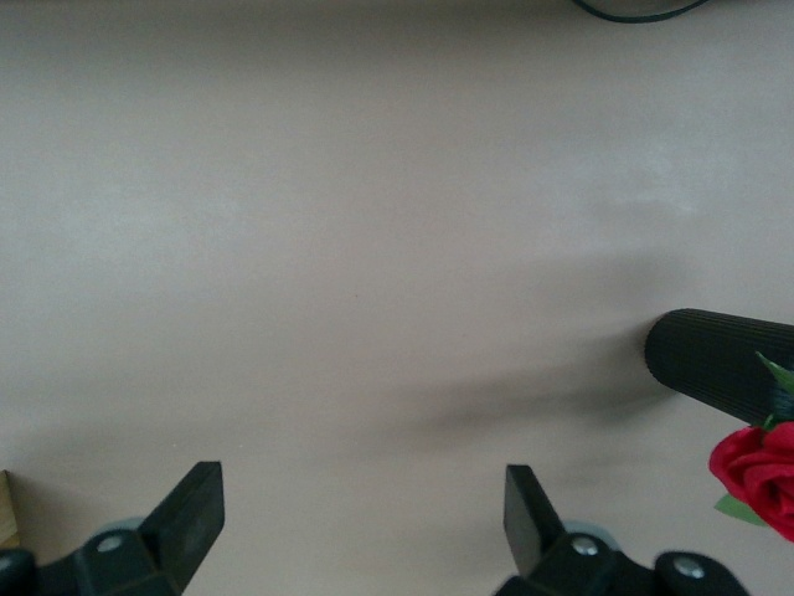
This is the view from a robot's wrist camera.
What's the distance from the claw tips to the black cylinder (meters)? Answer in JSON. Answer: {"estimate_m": 0.40}
